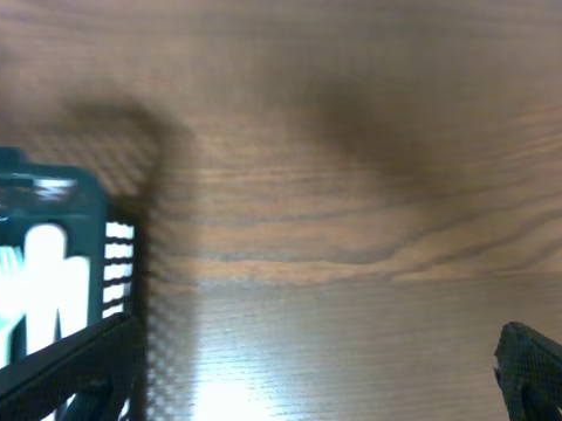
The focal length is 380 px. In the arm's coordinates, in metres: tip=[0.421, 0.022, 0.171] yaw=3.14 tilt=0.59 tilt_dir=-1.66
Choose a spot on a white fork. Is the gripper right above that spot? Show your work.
White fork: pixel (4, 291)
Going straight down, the gripper lands at: (302, 297)
Offset right in the picture ~ -0.203 m
Offset up in the picture ~ 0.005 m
Picture right, in the arm's axes = (cos(yaw), sin(yaw)) = (cos(3.14), sin(3.14)) = (-1.000, 0.002)
Picture up, in the arm's axes = (-sin(yaw), cos(yaw)) = (-0.002, -1.000)
Move = offset right * picture right + offset up * picture up = -0.203 * (-1.000, 0.002) + 0.005 * (-0.002, -1.000) = (0.203, -0.005) m
New position = tip + move = (0.421, 0.022) + (0.203, -0.005) = (0.624, 0.017) m
Length of the move = sqrt(0.203**2 + (-0.005)**2) = 0.203 m
Lined up (within 0.02 m)? 0.203 >= 0.02, so no
